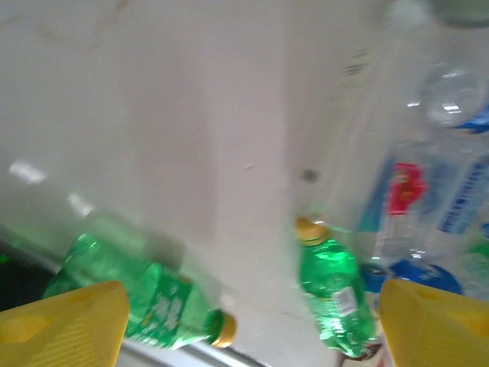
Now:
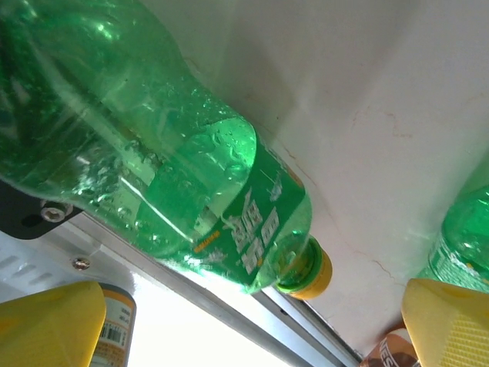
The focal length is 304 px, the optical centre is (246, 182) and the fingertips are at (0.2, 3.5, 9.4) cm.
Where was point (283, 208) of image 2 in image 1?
[181, 295]
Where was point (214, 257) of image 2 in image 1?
[151, 327]
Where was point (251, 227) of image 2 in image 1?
[164, 308]
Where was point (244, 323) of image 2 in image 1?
out of view
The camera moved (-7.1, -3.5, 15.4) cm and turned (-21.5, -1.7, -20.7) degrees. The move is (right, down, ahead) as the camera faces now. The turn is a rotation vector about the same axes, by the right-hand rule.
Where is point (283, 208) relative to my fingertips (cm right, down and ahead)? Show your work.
Same point in image 1: (181, 295)
Lens distortion: small
Corrected for the turn = (181, 295) rotated by (21.5, 1.7, 20.7) degrees = (179, 152)
Disparity in x = 179 − 283 = -104 px
Pixels from centre = 179 − 246 = -67 px
Depth = (focal length × move right − pixels from centre × move ahead) / disparity = (304 × (-7.1) − (-67) × 15.4) / (-104) = (-2158.4 − (-1031.8)) / (-104) = -1126.6 / (-104) = 10.8 cm
Right of the camera = (x − centre x) × depth / focal length = (283 − 246) × 10.8 / 304 = 1.3 cm
Down from the camera = (y − centre y) × depth / focal length = (208 − 182) × 10.8 / 304 = 0.9 cm
From the fingertips = (right, down, depth) − fingertips = (1.3, 0.9, 10.8) − (0.2, 3.5, 9.4) = (1.1, -2.6, 1.4) cm
Would the fingertips close on that exact spot? no
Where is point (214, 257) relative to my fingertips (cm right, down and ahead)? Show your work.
Same point in image 1: (151, 327)
Lens distortion: small
Corrected for the turn = (151, 327) rotated by (21.5, 1.7, 20.7) degrees = (146, 168)
Disparity in y = 168 − 257 = -89 px
Pixels from centre = 168 − 182 = -14 px
Depth = (focal length × move down − pixels from centre × move ahead) / disparity = (304 × (-3.5) − (-14) × 15.4) / (-89) = (-1064 − (-215.6)) / (-89) = -848.4 / (-89) = 9.5 cm
Right of the camera = (x − centre x) × depth / focal length = (214 − 246) × 9.5 / 304 = -1.0 cm
Down from the camera = (y − centre y) × depth / focal length = (257 − 182) × 9.5 / 304 = 2.3 cm
From the fingertips = (right, down, depth) − fingertips = (-1.0, 2.3, 9.5) − (0.2, 3.5, 9.4) = (-1.2, -1.2, 0.1) cm
Would the fingertips close on that exact spot? maybe
